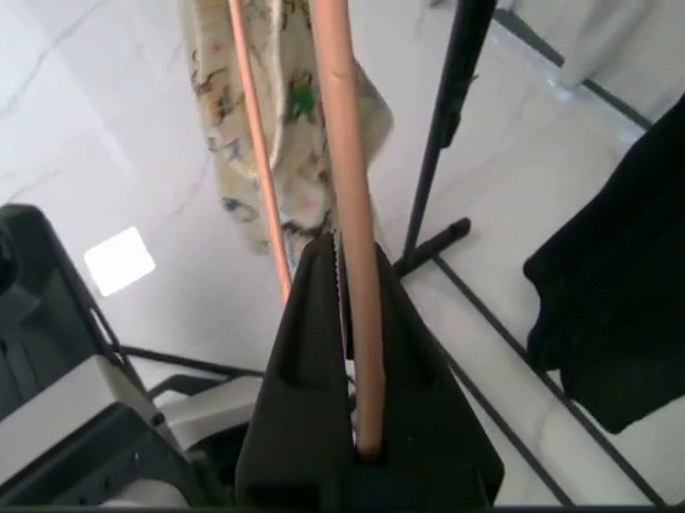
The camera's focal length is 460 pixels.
* **the surface at (624, 89) vs the surface at (114, 22) closest:** the surface at (624, 89)
* **viewer distance to the surface at (186, 215):** 4.1 feet
* **distance from the surface at (20, 166) to the surface at (23, 489):** 4.1 feet
